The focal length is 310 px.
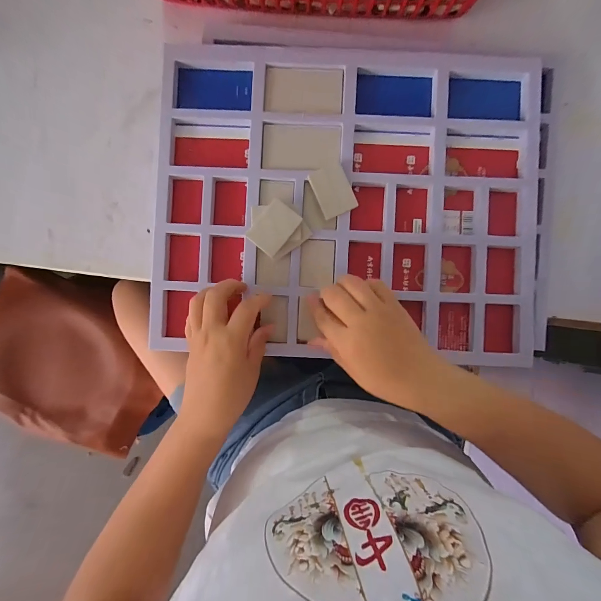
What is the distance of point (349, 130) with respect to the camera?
0.349 metres

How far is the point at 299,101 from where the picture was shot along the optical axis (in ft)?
1.170

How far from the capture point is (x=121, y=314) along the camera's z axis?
0.517 meters

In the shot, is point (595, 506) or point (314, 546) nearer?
point (314, 546)

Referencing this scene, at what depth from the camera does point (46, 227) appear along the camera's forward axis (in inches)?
14.87

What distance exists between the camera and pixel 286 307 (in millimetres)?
345

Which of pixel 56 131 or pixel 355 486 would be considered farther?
pixel 56 131

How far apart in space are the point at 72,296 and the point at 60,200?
239 mm

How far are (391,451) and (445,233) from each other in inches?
9.68

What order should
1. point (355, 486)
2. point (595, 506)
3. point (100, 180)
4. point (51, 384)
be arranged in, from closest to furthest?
point (355, 486) < point (595, 506) < point (100, 180) < point (51, 384)

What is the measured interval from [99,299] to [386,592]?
0.580 metres

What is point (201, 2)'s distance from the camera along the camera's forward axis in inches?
15.05

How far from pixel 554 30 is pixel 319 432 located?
58.8 centimetres

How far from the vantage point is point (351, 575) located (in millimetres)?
175

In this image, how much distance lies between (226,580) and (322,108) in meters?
0.433

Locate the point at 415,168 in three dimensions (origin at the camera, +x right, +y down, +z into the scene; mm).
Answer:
(133, -153, 362)

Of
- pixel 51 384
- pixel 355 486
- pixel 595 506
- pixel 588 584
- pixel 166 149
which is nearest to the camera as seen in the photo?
pixel 588 584

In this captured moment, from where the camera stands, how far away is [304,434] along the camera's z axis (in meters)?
0.313

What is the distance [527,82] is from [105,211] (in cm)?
52.8

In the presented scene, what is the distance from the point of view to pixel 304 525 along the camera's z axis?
20.2 centimetres

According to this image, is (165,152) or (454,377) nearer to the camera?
(454,377)

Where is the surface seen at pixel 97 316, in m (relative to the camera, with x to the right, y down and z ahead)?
(-0.371, 0.029, 0.549)

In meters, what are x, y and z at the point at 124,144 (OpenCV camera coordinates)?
(-0.221, -0.197, 0.382)
